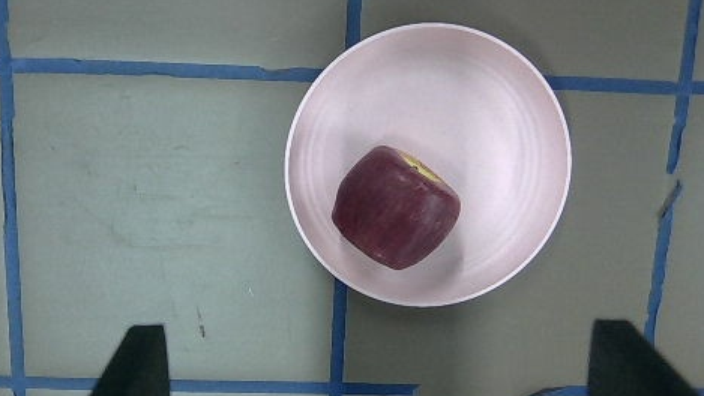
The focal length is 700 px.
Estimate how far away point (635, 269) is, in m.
0.526
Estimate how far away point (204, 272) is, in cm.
51.4
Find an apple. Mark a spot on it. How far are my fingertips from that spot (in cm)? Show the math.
Where the fingertips would meet: at (376, 341), depth: about 15.9 cm
Apple: at (394, 207), depth: about 42.8 cm
Ahead = object depth - fingertip depth = 42.8 - 15.9 = 26.9 cm
Right of the fingertips: about 3.0 cm
Down from the fingertips: about -1.6 cm
Total distance = sqrt(ahead^2 + right^2 + down^2) = sqrt(26.9^2 + 3.0^2 + (-1.6)^2) = 27.1 cm
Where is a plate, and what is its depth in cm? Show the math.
Pixel: (496, 131)
Edges: (284, 165), (571, 165)
Size in pixels = 571 - 284 = 287 px
Actual size: about 19.7 cm
Depth = focal length * actual size / size in pixels = 700 * 19.7 / 287 = 48.0 cm
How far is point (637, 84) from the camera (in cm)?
49.9
